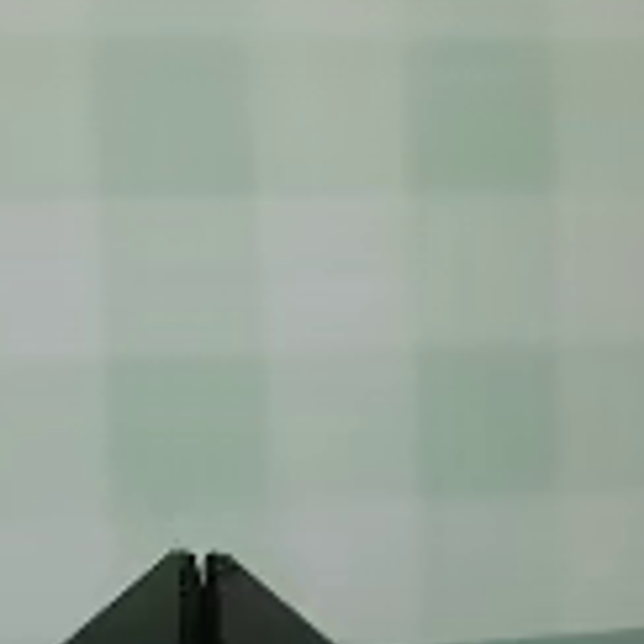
[INFO] camera-to-spot at pixel x=614, y=488 distance: 13.4 in
[INFO] measured distance the spot at pixel x=87, y=124 to the spot at pixel x=234, y=176: 1.5 in
[INFO] distance camera to the spot at pixel x=102, y=102: 11.9 in
